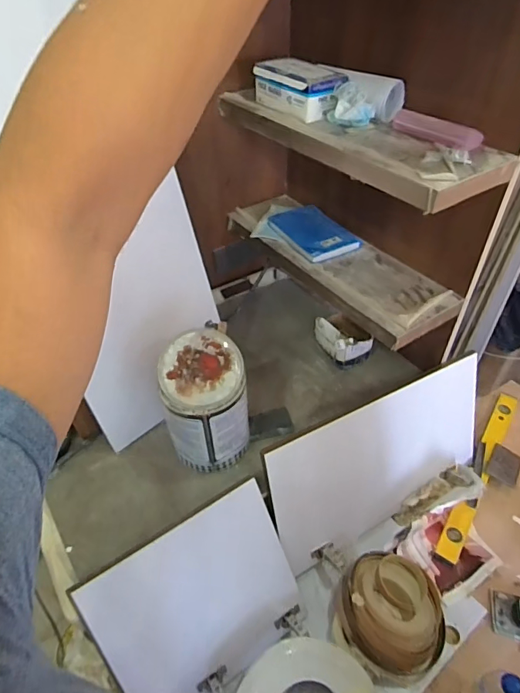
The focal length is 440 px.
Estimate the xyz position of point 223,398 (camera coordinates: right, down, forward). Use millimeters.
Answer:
(-66, 95, 814)

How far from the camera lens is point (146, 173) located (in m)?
0.239

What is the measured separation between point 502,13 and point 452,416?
0.826m

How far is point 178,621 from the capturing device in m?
0.798

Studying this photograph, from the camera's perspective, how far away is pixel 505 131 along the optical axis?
2.407ft

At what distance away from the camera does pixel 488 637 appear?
91.8 centimetres

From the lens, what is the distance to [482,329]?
4.776 feet

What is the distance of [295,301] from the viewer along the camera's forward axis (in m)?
1.361

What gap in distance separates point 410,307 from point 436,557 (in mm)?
592

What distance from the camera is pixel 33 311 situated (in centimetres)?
20.4

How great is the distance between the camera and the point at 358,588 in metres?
0.893

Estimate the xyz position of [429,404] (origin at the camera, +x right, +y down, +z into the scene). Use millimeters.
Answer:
(410, 139, 1073)

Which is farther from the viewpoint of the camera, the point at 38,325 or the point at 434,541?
the point at 434,541

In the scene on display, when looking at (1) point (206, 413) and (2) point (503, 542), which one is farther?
(2) point (503, 542)

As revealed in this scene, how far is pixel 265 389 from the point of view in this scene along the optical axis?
1112 millimetres

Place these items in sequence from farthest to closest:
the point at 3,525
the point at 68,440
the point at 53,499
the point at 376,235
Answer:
the point at 376,235 > the point at 68,440 > the point at 53,499 > the point at 3,525

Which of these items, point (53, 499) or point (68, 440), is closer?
point (53, 499)

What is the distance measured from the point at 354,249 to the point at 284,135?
31.9 cm

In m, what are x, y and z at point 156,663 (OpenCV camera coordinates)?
(-0.182, 0.558, 0.782)

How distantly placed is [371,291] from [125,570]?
70.2 cm

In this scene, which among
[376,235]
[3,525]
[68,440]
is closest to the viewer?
[3,525]

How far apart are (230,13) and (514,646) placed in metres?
1.166

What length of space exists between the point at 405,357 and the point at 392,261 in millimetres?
238
